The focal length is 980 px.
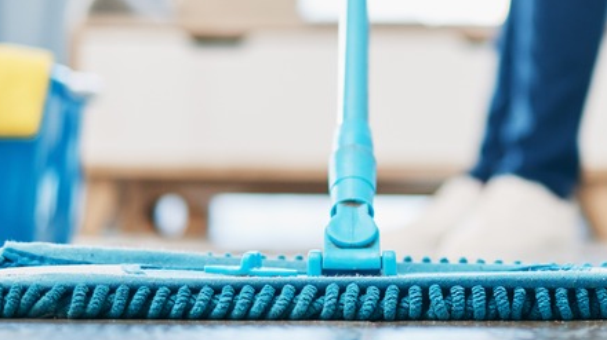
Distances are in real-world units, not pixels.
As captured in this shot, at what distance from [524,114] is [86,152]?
157 cm

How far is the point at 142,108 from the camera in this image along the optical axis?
7.79 feet

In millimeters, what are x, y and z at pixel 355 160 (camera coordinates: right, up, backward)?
(30, 6, -572)

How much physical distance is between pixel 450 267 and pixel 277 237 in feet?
6.75

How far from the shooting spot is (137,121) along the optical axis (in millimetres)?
2376

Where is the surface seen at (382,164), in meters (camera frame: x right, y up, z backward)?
(0.19, 0.01, -2.39)

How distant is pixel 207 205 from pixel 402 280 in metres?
2.20

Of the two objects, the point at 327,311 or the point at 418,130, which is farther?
the point at 418,130

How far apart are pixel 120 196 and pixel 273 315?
2089 mm

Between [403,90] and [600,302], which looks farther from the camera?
[403,90]

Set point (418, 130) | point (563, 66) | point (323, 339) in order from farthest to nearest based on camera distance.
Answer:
point (418, 130) → point (563, 66) → point (323, 339)

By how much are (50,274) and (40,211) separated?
0.70 m

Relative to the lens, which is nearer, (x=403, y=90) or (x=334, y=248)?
(x=334, y=248)

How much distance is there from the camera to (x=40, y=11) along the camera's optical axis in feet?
12.7

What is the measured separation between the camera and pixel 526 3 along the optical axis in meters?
0.95

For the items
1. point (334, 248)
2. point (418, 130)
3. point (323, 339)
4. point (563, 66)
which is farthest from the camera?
point (418, 130)

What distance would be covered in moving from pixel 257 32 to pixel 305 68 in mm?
148

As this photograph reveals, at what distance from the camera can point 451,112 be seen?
2354 millimetres

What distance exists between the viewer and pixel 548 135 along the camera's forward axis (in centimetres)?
93

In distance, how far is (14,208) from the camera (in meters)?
1.12

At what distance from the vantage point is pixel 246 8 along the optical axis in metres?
2.88

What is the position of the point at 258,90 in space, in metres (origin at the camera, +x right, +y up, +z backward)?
(-0.11, 0.20, -2.39)

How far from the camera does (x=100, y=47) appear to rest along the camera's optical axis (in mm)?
2376
